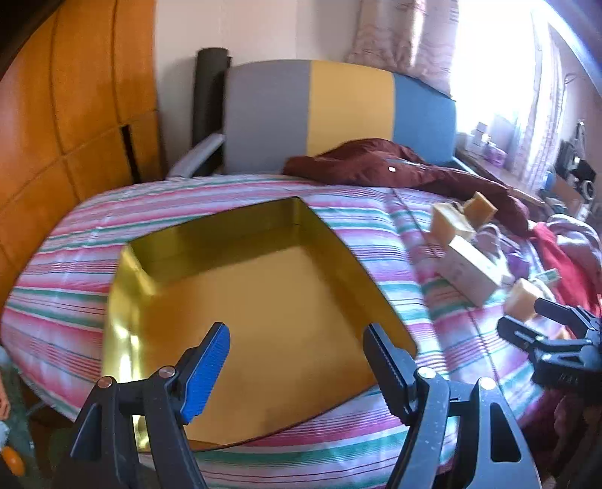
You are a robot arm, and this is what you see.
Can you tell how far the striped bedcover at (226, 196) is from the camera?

Roughly 17.2 inches.

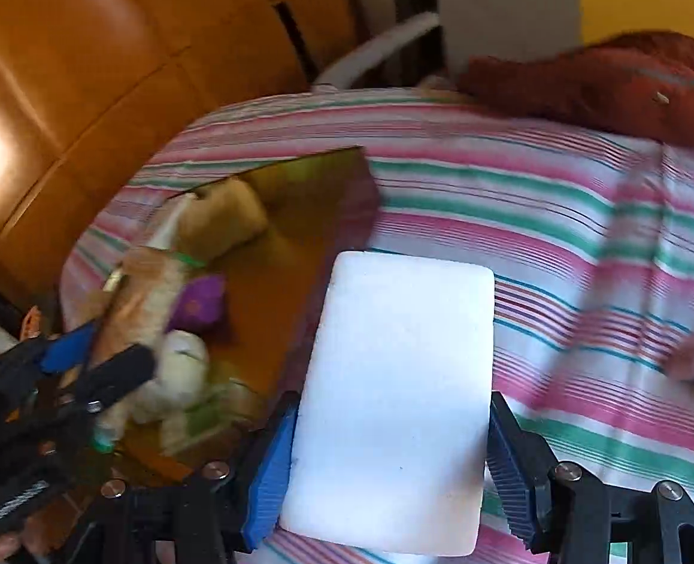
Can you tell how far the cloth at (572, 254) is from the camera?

Roughly 8.4 inches.

